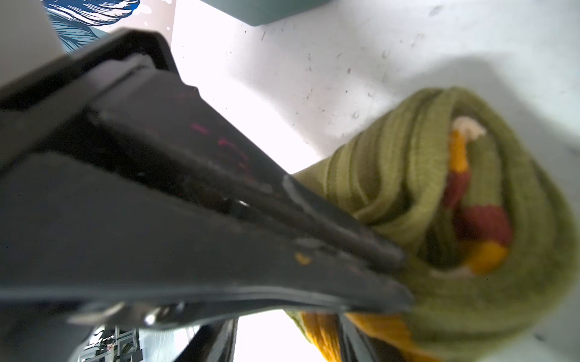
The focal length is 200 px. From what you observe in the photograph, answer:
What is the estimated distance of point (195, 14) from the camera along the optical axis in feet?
1.091

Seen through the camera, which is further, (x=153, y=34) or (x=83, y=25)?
(x=83, y=25)

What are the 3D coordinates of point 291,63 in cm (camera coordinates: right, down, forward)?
(0.2, -7.6, 14.3)

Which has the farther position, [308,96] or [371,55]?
[308,96]

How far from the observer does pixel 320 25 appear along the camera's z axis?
0.124m

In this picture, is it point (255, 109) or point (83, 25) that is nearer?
point (255, 109)

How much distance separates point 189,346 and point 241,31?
0.234 meters

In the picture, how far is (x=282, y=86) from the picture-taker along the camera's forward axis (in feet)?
0.492

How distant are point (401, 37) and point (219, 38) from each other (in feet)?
0.765

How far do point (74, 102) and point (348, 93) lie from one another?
10.4 centimetres

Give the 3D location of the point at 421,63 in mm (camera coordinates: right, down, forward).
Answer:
(53, -43, 81)

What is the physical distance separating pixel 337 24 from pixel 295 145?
68mm

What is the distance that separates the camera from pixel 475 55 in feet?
0.227

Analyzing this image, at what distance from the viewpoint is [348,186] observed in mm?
71

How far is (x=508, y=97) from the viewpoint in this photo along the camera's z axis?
63 millimetres

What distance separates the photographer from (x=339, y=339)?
82 mm

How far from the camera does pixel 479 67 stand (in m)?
0.068
